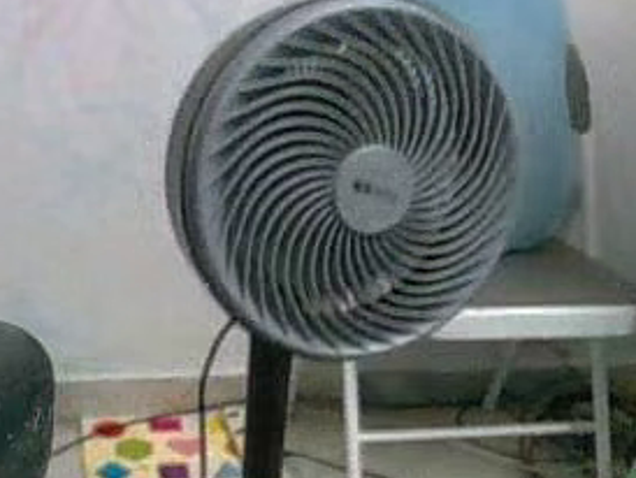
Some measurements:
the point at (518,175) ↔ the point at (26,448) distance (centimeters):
65.3
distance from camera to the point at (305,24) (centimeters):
62.4
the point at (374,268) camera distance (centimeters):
68.7
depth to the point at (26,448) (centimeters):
9.0
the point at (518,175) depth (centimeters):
71.4
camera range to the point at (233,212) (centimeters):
63.5
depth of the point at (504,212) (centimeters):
71.7
